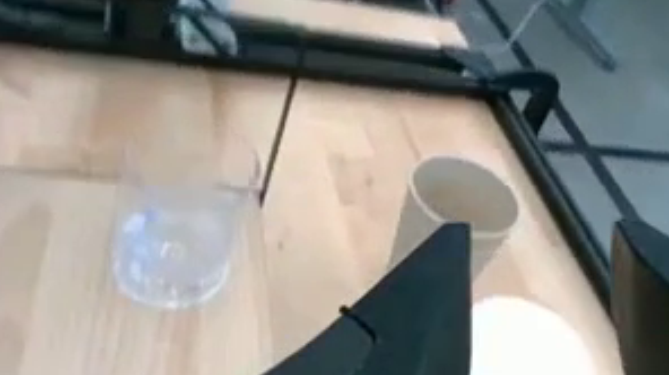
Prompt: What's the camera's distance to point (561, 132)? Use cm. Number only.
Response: 246.8

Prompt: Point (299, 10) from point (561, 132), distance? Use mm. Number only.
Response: 1843

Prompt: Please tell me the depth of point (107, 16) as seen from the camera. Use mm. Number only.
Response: 683

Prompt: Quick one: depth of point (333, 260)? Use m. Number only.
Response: 0.557

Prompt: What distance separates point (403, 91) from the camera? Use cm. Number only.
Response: 76.2

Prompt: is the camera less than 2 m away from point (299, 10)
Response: yes

